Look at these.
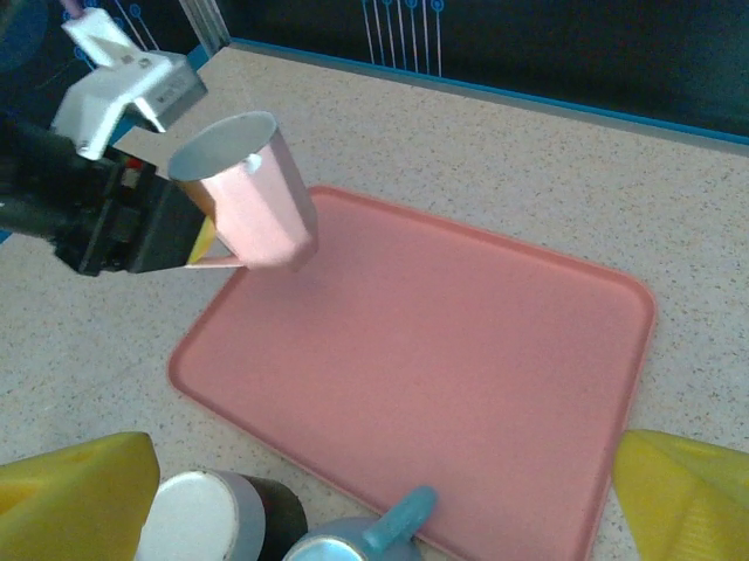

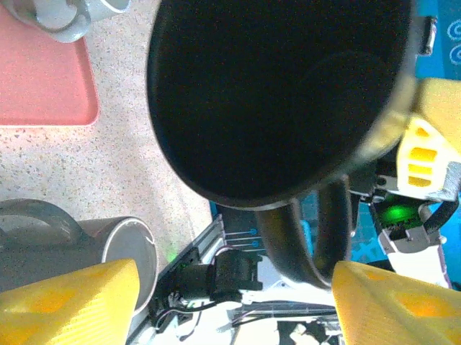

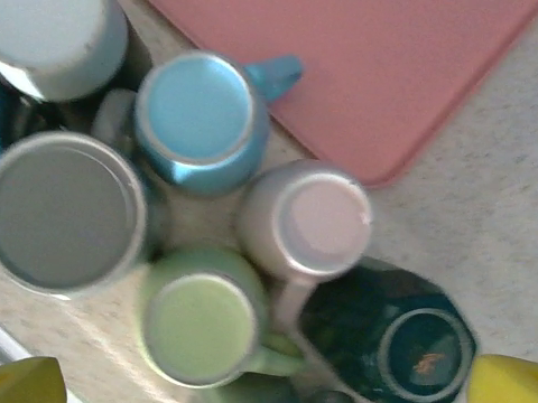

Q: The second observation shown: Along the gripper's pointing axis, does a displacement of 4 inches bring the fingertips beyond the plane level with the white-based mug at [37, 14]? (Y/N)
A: N
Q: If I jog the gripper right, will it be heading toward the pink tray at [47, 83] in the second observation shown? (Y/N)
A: N
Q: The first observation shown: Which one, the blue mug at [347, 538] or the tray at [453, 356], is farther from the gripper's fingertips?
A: the tray
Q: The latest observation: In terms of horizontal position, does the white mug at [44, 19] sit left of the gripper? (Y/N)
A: Y
